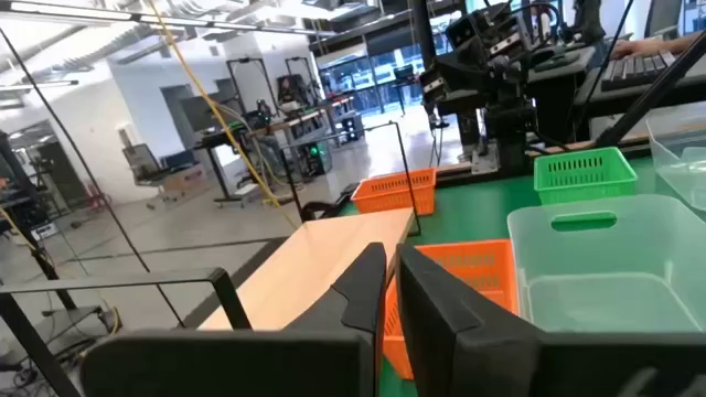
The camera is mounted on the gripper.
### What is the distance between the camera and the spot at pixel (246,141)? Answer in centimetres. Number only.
489.3

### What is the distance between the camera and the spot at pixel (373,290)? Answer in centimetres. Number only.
7.5

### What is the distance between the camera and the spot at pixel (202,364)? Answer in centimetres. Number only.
3.6

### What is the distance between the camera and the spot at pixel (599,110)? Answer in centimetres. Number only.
82.6

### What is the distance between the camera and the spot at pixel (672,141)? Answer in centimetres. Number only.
51.1

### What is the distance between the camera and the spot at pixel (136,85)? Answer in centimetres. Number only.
500.7

